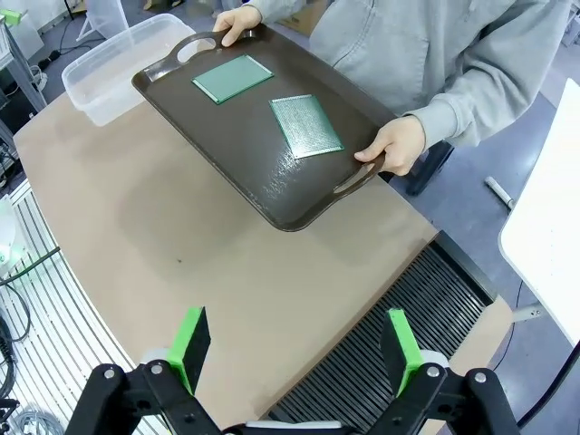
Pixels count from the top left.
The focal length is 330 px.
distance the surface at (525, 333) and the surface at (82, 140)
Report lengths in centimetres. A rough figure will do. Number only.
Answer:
208
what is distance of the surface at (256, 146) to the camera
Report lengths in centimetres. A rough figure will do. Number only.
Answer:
46
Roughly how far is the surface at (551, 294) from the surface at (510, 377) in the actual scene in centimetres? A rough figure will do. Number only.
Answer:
108
